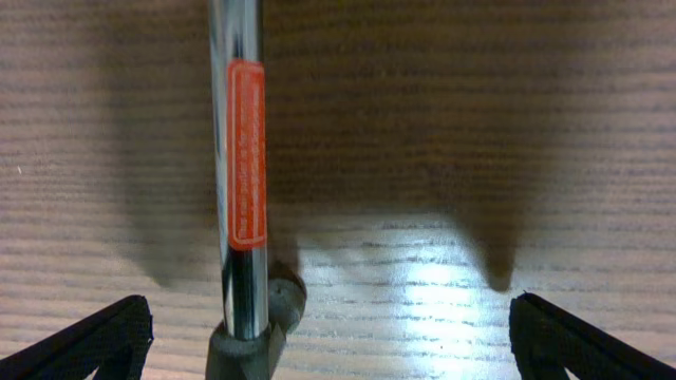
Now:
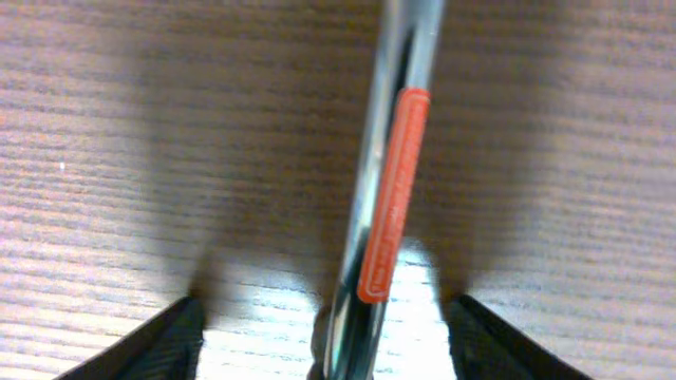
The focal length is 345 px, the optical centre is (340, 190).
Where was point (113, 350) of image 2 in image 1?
on the gripper
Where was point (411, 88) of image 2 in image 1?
[237, 59]
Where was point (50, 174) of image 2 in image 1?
[11, 178]
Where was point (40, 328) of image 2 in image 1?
[26, 317]
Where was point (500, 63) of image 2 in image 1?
[369, 37]
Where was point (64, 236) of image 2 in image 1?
[32, 232]
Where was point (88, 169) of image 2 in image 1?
[42, 170]
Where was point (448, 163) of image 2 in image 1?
[343, 133]
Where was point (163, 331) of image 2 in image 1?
on the gripper
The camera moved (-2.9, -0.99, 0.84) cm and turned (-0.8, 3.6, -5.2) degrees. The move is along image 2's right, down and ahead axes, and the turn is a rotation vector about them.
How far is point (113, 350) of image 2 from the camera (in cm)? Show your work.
In image 1: it moves with the camera, so can't triangulate
Depth ≈ 6.2 cm
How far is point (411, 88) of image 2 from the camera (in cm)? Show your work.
In image 1: (237, 59)
Lens distortion: small
Without the rotation = (237, 59) rotated by (0.8, -3.6, 5.2) degrees = (225, 41)
Parallax in x = 225 - 411 = -186 px
Pixels from centre = 225 - 340 = -115 px
Depth = (focal length * move right - pixels from centre * move ahead) / parallax = (345 * (-2.9) - (-115) * 0.84) / (-186) = (-1000.5 - (-96.6)) / (-186) = -903.9 / (-186) = 4.9 cm
